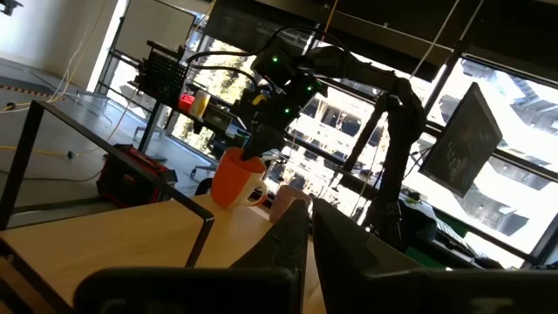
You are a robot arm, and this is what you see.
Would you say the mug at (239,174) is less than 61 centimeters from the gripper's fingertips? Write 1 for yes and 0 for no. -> 1
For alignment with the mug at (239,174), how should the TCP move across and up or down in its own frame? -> 9.3 centimeters to the left; 15.8 centimeters down
